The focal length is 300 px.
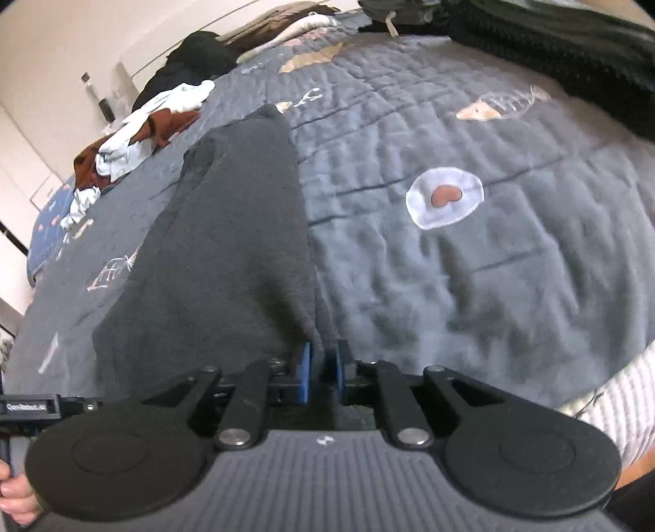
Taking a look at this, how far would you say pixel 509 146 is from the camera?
0.212 m

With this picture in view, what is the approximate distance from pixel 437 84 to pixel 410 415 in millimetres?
408

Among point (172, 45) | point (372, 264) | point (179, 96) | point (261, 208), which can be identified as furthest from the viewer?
point (172, 45)

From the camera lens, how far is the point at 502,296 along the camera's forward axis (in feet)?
0.492

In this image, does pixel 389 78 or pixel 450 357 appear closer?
pixel 450 357

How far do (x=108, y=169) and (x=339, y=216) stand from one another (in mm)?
787

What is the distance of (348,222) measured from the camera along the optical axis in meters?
0.229

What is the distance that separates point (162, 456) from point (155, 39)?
77.27 inches

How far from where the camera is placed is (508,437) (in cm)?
4.8

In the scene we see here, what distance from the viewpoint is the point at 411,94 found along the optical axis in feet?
1.087

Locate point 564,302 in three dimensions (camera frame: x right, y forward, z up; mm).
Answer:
(138, 134, -16)

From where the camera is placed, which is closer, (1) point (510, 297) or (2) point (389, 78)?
(1) point (510, 297)

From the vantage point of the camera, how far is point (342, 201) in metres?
0.245

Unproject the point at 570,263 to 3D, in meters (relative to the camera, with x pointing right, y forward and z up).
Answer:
(0.149, 0.139, 0.007)

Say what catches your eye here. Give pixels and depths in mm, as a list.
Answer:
- dark grey garment [229, 229]: 221 mm
- quilted bed [471, 287]: 161 mm

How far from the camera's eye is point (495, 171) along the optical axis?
20.4 cm

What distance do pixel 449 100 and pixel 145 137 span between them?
0.733 m

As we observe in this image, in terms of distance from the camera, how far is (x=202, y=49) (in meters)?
1.014
